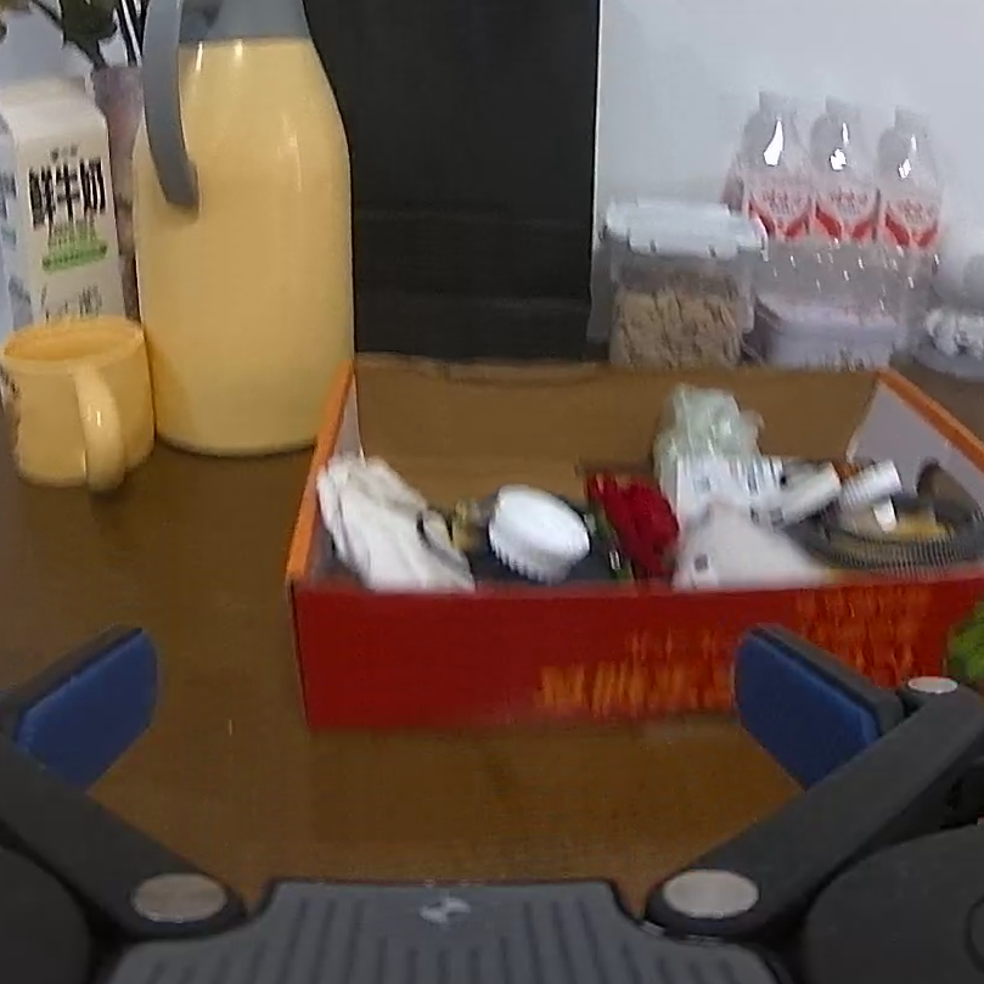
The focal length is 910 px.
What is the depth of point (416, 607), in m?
0.306
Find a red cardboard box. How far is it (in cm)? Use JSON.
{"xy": [504, 652], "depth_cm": 31.5}
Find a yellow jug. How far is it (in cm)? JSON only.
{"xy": [241, 147], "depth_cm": 49.8}
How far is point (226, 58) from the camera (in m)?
0.490
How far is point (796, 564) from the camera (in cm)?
35.5
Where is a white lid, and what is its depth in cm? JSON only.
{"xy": [646, 224], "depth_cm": 65.4}
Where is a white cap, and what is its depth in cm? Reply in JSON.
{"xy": [538, 532], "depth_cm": 36.8}
